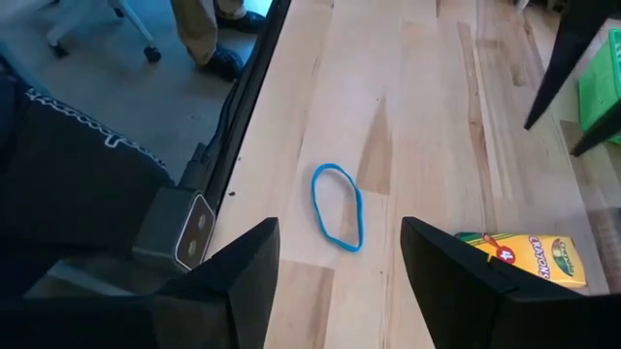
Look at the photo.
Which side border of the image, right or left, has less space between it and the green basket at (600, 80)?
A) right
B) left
A
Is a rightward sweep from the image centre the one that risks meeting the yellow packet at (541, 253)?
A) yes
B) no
A
